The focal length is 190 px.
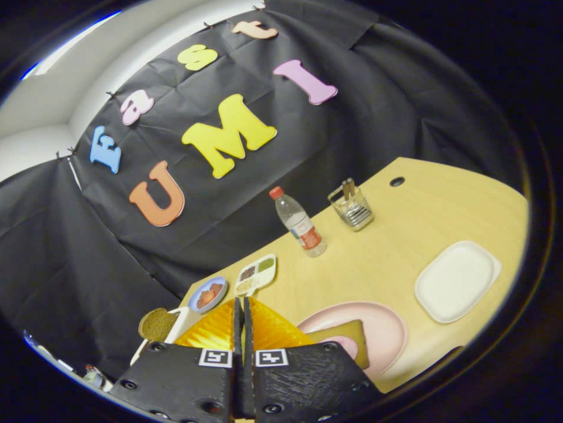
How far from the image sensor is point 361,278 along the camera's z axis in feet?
1.143

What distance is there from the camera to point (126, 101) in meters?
0.608

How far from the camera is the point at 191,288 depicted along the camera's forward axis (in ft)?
2.625

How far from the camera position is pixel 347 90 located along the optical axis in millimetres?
681

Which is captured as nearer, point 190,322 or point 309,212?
point 190,322

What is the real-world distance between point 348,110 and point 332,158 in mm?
292

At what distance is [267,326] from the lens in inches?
3.65

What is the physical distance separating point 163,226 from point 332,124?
3.296 feet

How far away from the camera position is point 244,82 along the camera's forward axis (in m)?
0.675

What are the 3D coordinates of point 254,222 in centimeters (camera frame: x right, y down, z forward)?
(-12.3, 6.1, 86.9)

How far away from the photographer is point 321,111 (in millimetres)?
729

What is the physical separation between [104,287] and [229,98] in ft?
4.122

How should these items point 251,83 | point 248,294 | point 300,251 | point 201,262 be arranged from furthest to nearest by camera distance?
1. point 201,262
2. point 251,83
3. point 300,251
4. point 248,294

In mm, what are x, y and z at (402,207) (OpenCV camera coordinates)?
(347, -16, 453)

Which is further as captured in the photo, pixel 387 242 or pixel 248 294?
pixel 248 294

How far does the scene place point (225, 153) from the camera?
783 mm

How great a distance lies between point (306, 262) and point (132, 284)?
3.055 feet

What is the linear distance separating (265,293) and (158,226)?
0.714 metres

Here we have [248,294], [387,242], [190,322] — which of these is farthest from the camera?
[248,294]

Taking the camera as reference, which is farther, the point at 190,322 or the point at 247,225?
the point at 247,225

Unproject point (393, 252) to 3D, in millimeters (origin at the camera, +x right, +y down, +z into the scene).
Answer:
(249, 99, 348)

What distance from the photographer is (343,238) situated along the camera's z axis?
0.526 metres

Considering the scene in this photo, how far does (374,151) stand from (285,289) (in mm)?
789
